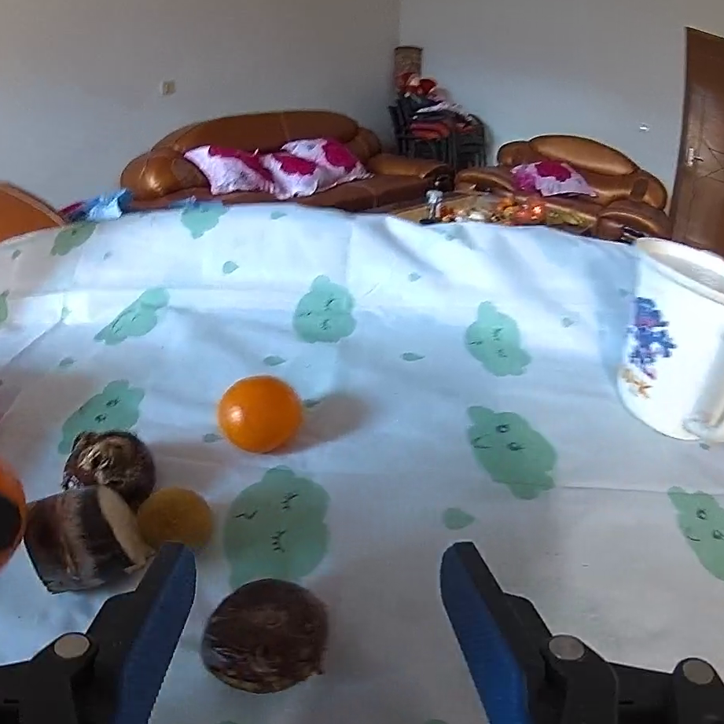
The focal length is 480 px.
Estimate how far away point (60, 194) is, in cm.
213.3
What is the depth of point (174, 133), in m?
2.398
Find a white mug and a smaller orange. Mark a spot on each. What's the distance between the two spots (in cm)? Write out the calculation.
White mug: at (692, 371), depth ≈ 20.0 cm
Smaller orange: at (259, 410), depth ≈ 21.7 cm
Offset in the image plane ≈ 22.8 cm
Depth offset = 21.7 − 20.0 = 1.7 cm
Straight-line distance = √(offset in the image plane² + depth offset²) = √(22.8² + 1.7²) = 22.9 cm
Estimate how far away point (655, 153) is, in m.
2.639
